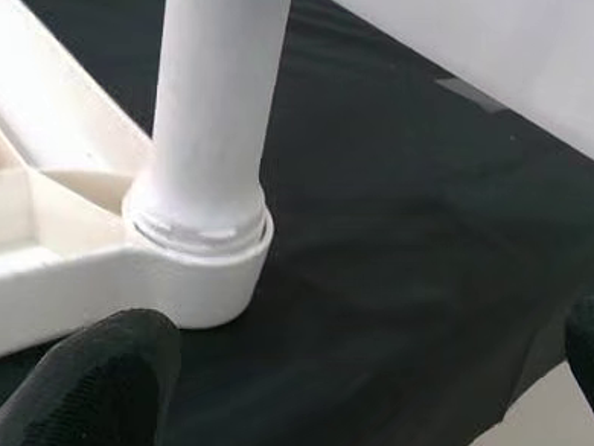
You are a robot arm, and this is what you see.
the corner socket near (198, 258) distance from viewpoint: 22.0 centimeters.
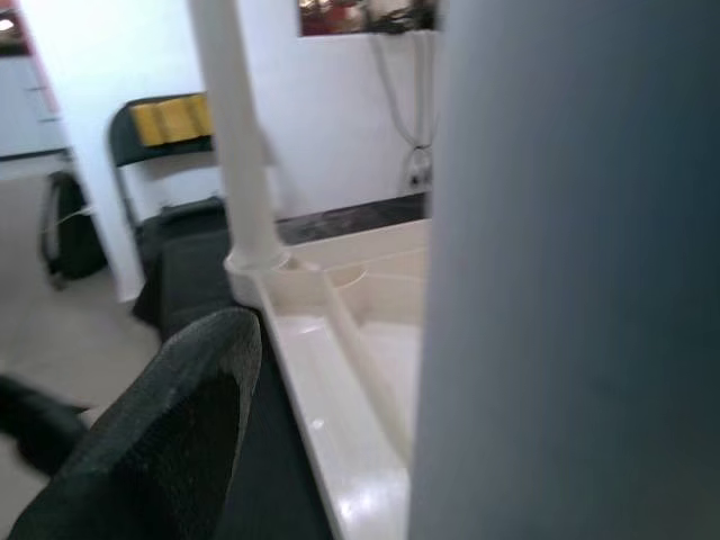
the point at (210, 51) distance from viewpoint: 31.9 centimeters.
